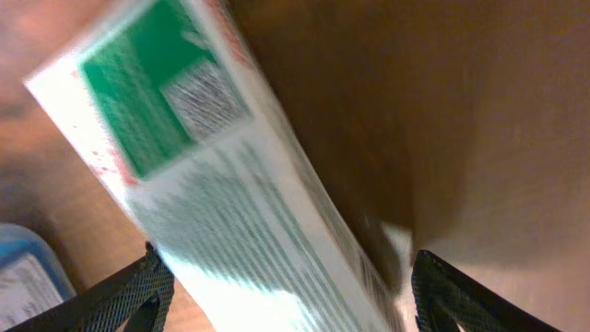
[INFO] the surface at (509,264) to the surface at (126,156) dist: 119 mm
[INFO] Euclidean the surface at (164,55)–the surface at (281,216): 47 mm
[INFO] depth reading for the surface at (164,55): 70 mm
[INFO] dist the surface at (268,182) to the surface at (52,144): 94 mm
